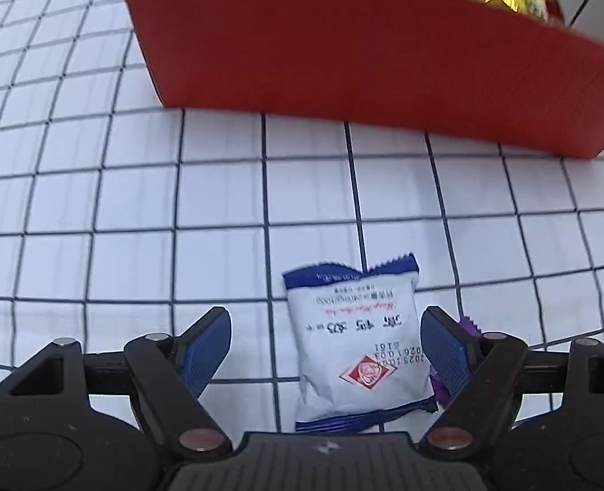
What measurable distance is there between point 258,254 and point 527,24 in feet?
0.540

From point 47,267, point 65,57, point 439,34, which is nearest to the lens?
point 439,34

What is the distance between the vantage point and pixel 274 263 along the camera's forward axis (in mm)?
210

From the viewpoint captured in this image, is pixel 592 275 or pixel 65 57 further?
pixel 65 57

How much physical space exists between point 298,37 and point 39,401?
0.168 m

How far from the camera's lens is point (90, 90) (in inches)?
9.48

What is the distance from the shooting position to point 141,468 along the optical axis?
0.177 ft

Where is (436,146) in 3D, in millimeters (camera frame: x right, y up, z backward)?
(79, 58, -236)

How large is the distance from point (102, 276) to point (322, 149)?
13.9 cm

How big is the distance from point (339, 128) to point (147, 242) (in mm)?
125

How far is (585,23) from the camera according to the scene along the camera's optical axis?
0.220m

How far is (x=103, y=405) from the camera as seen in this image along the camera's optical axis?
0.176 m

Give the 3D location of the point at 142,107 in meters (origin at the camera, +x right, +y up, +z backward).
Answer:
(-0.099, 0.083, -0.237)

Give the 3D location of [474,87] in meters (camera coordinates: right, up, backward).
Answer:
(0.085, 0.077, -0.187)

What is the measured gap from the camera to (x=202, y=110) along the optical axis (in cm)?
23.8

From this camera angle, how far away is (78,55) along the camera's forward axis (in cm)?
25.1

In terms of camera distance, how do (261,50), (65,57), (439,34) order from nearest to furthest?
(439,34) < (261,50) < (65,57)

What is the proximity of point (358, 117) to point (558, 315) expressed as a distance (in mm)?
162

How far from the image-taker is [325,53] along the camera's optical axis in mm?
180

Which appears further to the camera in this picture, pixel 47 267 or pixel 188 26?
pixel 47 267

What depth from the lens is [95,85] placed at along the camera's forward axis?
242 millimetres

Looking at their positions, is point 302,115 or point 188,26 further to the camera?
point 302,115

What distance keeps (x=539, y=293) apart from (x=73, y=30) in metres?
0.367
